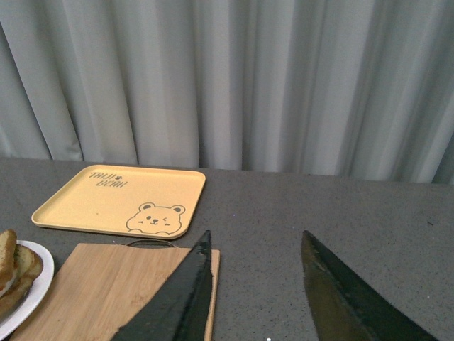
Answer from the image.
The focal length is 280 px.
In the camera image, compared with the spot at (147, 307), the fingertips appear higher.
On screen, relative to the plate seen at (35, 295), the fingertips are higher.
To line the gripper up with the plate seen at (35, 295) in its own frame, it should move 26.8 centimetres left and 26.2 centimetres down.
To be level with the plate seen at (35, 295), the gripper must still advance 16.9 centimetres.
